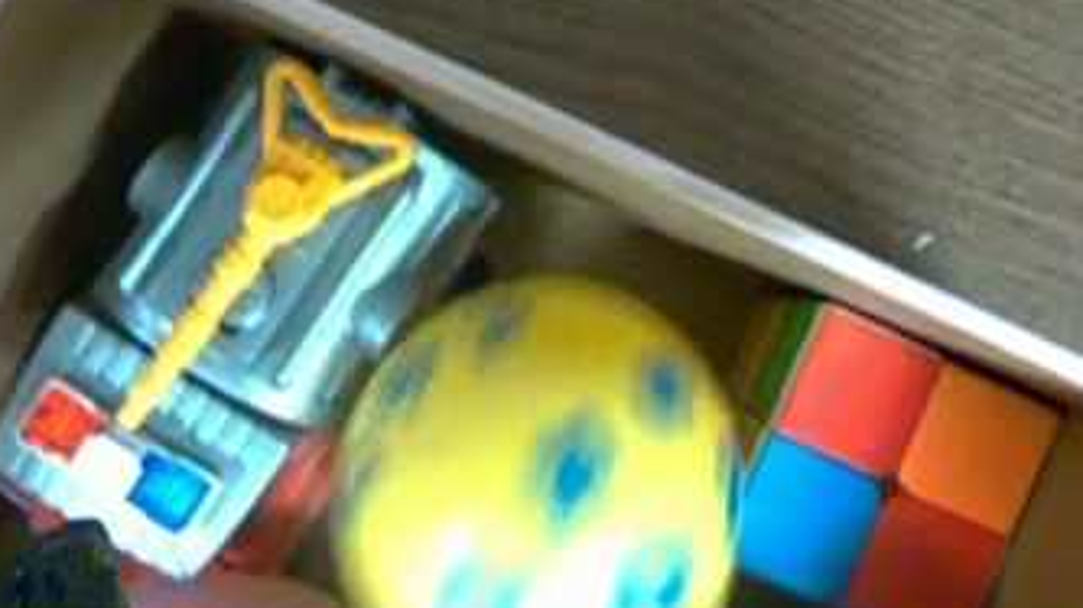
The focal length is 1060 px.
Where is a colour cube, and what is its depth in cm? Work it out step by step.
Position in the image: (905, 443)
Edges: (765, 426), (1009, 534)
Size in the image = √((1009 − 765)² + (534 − 426)²) = 267 px
Real size ≈ 5.0 cm
Depth = focal length × real size ÷ size in the image = 1060 × 5.0 ÷ 267 = 19.9 cm
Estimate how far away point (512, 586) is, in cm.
15.6
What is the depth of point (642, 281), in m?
0.239
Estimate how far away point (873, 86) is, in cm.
24.8
